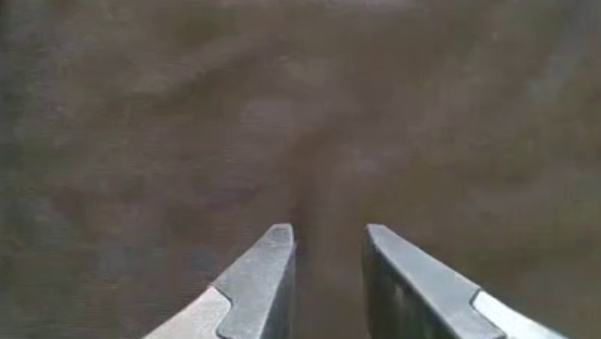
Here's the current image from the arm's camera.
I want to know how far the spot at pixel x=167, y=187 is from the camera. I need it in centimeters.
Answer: 13.4 cm
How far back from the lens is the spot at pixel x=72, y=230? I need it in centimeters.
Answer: 12.7 cm
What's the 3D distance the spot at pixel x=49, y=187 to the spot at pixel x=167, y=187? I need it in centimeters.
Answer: 3.3 cm
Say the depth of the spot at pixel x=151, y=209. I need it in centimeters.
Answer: 13.2 cm
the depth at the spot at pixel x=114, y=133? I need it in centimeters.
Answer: 13.8 cm
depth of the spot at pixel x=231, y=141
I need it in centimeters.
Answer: 14.2 cm
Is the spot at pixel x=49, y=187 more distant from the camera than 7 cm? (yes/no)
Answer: Yes
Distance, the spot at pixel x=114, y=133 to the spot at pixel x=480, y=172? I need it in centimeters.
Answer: 11.4 cm
